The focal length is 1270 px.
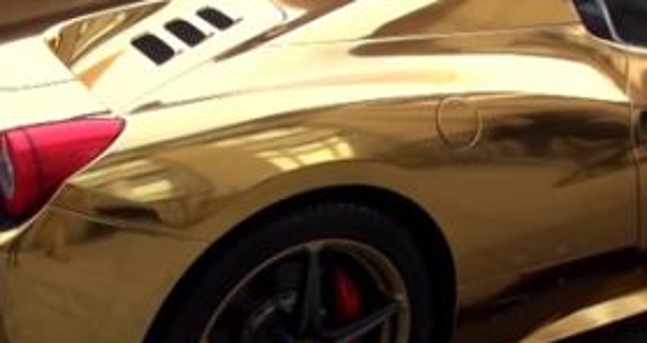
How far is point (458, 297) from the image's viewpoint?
10.3 ft

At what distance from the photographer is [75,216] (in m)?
2.58

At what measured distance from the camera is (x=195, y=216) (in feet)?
8.66

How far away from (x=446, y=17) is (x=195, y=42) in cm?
63

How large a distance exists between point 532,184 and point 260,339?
30.1 inches

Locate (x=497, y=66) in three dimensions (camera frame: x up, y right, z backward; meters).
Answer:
(0.26, 0.43, -3.12)

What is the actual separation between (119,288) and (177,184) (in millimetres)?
240

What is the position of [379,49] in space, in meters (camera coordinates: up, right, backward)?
(0.29, 0.13, -3.02)

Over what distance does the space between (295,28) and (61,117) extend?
2.02ft

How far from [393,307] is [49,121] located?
36.2 inches

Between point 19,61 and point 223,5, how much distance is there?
53 centimetres

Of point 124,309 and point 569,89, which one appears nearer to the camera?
point 124,309

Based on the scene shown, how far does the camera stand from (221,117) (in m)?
2.73

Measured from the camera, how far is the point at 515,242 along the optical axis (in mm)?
3161

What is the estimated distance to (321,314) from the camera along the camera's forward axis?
2947mm

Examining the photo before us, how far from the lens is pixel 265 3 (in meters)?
3.19

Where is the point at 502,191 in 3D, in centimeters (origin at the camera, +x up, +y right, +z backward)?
(-5, 43, -307)

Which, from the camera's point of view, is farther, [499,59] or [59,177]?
[499,59]

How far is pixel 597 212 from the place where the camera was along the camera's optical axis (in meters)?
3.27

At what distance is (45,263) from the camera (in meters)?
2.59
